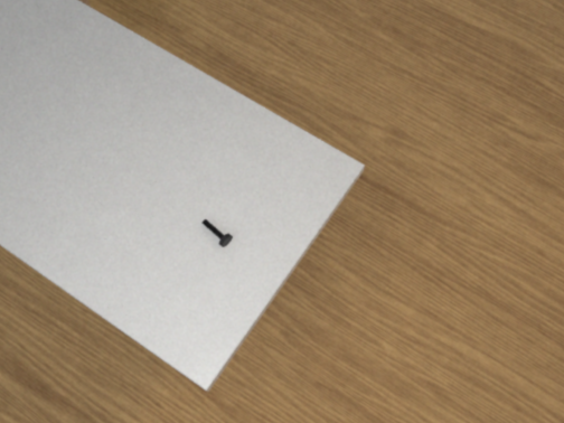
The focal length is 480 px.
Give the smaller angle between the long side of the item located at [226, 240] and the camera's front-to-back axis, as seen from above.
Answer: 46°.
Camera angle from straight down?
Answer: 25°.
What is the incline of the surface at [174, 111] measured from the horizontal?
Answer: 0°.
